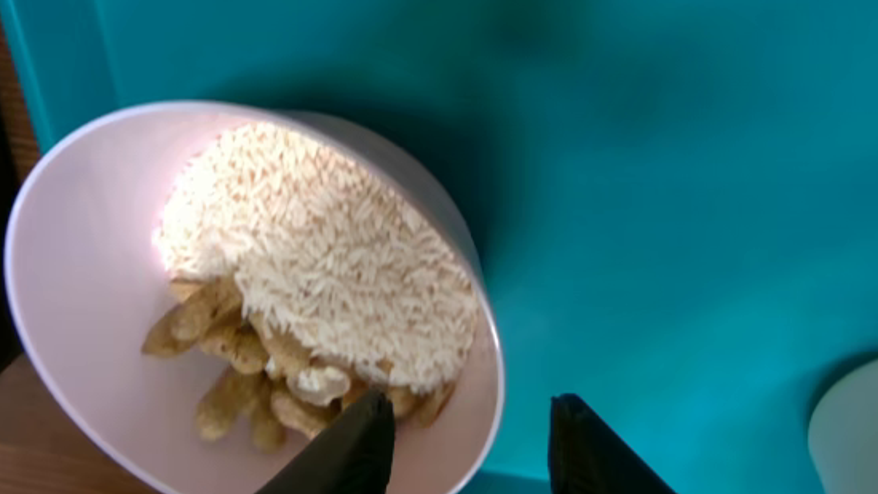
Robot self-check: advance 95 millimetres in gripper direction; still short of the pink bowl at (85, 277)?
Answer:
no
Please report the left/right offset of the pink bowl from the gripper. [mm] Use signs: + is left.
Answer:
100
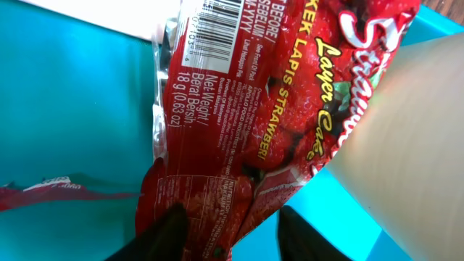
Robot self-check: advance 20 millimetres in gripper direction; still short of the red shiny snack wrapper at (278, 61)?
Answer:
no
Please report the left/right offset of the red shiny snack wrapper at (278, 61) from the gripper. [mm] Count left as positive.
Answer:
-16
